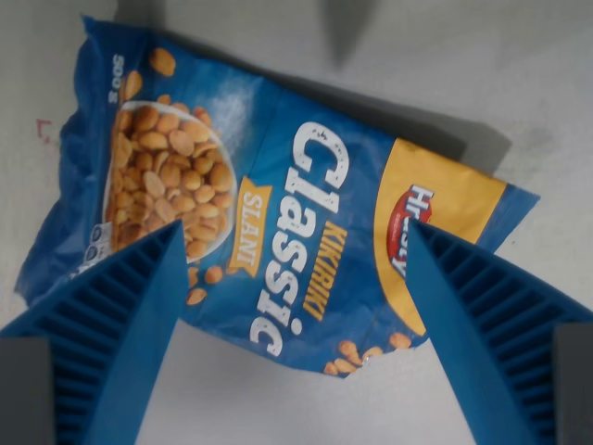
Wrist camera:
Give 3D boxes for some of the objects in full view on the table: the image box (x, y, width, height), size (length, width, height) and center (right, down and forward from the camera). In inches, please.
1. blue peanut bag: [16, 19, 521, 357]; [8.1, 5.4, 1.7]; [-0.5, 0.2, 11.0] in

